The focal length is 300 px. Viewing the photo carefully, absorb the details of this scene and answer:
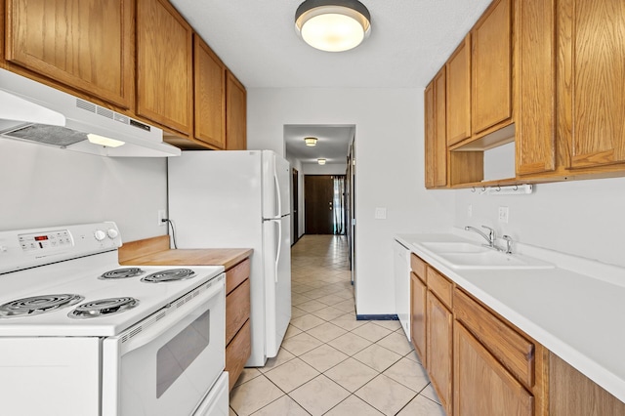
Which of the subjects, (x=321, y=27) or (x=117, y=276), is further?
(x=321, y=27)

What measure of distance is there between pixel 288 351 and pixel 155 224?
143cm

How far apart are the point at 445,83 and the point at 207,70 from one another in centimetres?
187

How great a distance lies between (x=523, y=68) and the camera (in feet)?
4.59

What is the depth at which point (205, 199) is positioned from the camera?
219cm

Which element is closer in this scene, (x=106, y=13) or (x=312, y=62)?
(x=106, y=13)

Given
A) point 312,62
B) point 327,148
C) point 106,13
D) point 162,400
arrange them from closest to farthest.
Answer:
point 162,400 < point 106,13 < point 312,62 < point 327,148

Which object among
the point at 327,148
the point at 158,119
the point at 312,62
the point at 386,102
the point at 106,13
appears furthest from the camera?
the point at 327,148

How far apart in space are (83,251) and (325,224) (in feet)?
29.1

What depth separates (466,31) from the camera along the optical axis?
78.2 inches

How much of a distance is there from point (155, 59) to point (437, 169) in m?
2.26

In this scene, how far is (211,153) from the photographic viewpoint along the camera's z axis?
7.13 feet

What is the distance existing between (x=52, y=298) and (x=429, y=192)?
2923mm

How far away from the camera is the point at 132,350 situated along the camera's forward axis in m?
0.90

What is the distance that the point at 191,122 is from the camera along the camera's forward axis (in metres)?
1.98

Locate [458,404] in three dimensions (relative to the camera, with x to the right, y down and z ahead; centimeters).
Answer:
(70, 94, 142)

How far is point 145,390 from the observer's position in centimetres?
97

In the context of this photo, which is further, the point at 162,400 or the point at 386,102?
the point at 386,102

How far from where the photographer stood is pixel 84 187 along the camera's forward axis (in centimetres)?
152

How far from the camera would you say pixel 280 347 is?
2.49m

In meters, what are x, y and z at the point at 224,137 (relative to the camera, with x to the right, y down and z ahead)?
(-0.73, -0.59, 2.47)

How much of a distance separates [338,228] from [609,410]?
9.41 meters

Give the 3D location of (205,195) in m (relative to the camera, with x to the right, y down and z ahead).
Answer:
(-0.79, -0.09, 2.19)
